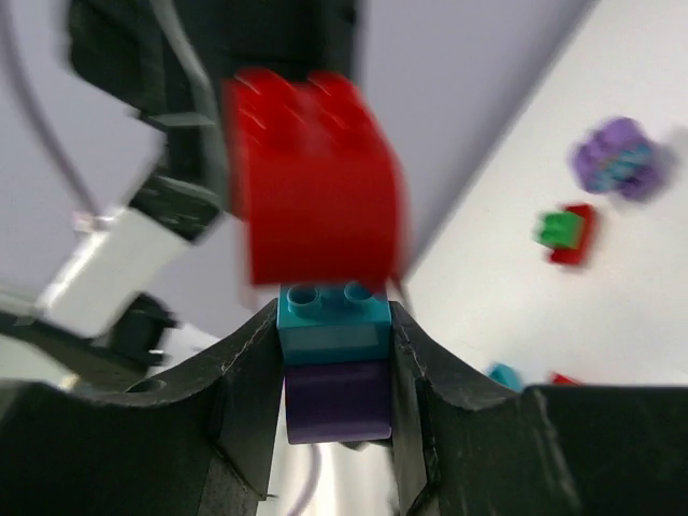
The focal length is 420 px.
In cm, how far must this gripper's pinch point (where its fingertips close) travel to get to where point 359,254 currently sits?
6.3

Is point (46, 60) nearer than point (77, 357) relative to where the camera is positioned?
No

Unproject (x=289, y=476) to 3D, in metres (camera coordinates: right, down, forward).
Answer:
(-0.143, 0.503, 0.954)

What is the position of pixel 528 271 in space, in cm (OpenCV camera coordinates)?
(19.2, 1.7, 46.1)

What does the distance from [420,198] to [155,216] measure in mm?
495

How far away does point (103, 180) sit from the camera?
2.165ft

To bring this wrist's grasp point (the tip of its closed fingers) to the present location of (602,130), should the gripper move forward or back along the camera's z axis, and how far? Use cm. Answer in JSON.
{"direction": "forward", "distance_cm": 20.1}

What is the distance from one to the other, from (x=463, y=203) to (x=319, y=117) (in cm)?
57.5

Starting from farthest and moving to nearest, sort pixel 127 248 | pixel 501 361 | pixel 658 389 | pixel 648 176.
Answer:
pixel 501 361 > pixel 648 176 > pixel 127 248 > pixel 658 389

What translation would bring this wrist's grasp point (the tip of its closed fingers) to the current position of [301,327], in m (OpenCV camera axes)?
(-0.008, 0.001, -0.036)

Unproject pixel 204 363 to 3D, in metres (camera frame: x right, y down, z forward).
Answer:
(-0.031, 0.022, 0.087)

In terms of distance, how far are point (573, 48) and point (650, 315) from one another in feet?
1.184

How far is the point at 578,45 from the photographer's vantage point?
0.507 meters

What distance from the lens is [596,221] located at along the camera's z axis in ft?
1.301

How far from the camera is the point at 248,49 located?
5.40 inches

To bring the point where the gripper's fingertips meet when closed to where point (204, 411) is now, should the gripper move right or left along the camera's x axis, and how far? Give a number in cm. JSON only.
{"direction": "left", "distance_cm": 1.8}

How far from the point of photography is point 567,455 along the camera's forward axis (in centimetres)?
3.0

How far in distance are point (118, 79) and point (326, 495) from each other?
29.40 inches

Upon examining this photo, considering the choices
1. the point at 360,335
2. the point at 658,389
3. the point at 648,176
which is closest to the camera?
the point at 658,389

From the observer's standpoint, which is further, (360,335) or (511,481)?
(360,335)

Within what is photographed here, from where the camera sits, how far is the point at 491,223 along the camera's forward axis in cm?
55.5

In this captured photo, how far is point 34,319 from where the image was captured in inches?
14.93

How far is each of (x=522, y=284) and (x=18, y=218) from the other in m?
0.768

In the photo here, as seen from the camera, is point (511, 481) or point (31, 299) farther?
point (31, 299)

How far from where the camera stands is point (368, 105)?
0.631 metres

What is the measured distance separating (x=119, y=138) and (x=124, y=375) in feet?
1.237

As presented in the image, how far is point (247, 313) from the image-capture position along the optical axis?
81.9 centimetres
